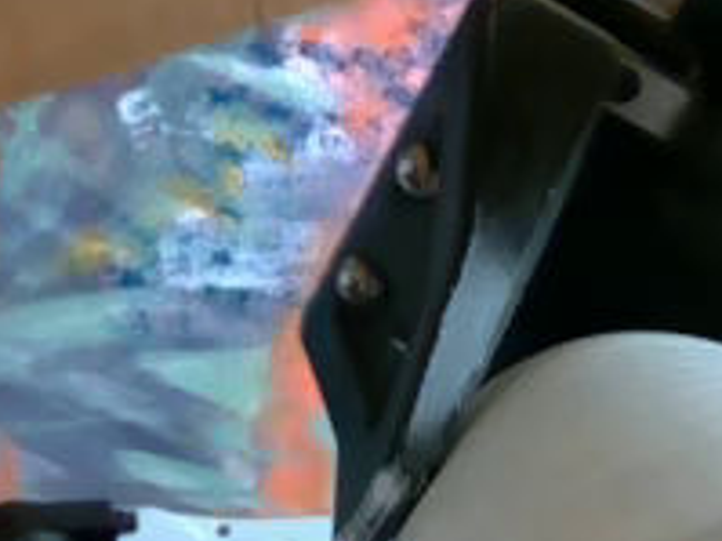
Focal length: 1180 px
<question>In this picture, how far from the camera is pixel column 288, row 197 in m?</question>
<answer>0.98 metres</answer>
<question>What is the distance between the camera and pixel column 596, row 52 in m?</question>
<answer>0.16 metres</answer>
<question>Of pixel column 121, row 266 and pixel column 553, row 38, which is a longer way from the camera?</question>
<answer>pixel column 121, row 266</answer>
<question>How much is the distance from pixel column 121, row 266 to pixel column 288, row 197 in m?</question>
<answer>0.15 metres</answer>
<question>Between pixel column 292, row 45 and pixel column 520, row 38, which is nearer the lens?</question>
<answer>pixel column 520, row 38</answer>
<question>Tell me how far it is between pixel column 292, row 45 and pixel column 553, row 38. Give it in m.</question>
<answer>0.77 metres</answer>
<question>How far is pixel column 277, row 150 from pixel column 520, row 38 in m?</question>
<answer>0.81 metres</answer>
